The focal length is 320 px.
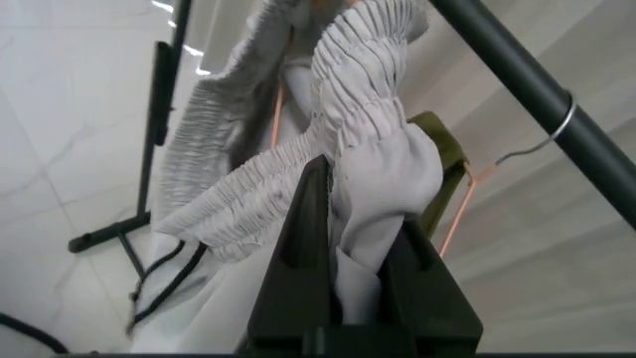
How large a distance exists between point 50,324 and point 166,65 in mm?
833

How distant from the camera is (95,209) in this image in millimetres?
1095

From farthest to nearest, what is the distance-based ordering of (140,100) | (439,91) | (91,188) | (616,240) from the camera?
(140,100) > (91,188) > (439,91) > (616,240)

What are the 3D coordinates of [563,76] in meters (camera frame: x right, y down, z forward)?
(0.532, -0.222, 0.679)

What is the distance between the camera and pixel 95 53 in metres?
1.394

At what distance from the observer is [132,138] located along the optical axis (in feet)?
4.225

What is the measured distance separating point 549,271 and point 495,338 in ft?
1.044

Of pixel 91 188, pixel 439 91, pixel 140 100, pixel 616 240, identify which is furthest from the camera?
pixel 140 100

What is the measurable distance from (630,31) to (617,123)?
17.4cm

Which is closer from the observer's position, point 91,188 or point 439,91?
point 439,91

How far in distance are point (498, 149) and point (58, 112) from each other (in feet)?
4.948

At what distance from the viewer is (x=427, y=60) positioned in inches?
35.49

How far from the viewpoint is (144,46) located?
154.9 cm

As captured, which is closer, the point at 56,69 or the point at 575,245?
the point at 575,245

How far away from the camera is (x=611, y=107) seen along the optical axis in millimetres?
644

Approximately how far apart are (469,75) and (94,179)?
49.92 inches

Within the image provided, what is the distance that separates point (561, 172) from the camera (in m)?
0.757

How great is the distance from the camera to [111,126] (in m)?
1.268

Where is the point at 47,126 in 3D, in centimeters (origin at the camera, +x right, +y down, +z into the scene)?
(-98.0, -19.1, 115.0)

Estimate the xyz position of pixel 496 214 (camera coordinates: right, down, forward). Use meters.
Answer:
(0.507, 0.099, 0.895)

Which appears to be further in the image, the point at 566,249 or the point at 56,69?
the point at 56,69

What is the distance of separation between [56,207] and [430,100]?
4.066ft

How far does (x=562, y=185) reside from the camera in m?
0.763
